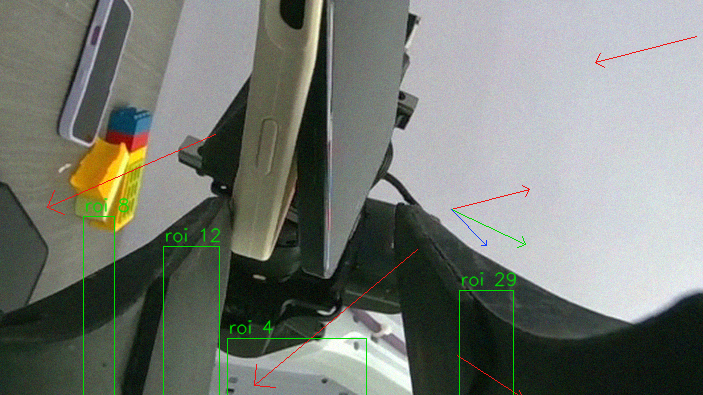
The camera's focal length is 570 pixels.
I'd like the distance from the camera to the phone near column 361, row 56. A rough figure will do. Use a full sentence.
From the viewpoint of this photo, the phone near column 361, row 56 is 5 in away.
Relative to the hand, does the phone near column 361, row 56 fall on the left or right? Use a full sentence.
Horizontally, the phone near column 361, row 56 is offset from the gripper to the right.
